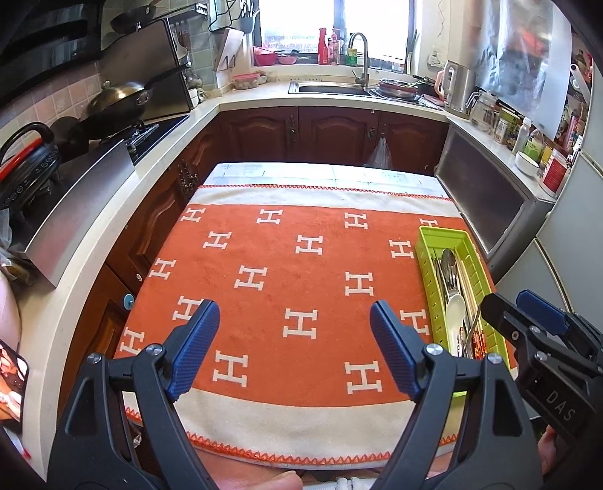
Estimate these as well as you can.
### I'd like the distance from the camera to the tray @ (445, 233).
38.6 centimeters.

### Estimate how far from the lens pixel (257, 352) is.
28.5 centimeters.

### Ranking pixel (329, 311) and pixel (357, 409) by distance from the camera, which comes out farther?
Pixel (329, 311).

### Pixel (296, 158) is how far from the camera?
107.5 centimeters.

### Can you tell how far pixel (361, 126) is from the camera?
95.7 centimeters.

### Check: pixel (298, 264) nearer than 20 centimeters to camera? True or false?
False.

### I want to know how far pixel (251, 77) is from the camera.
105.3 centimeters.

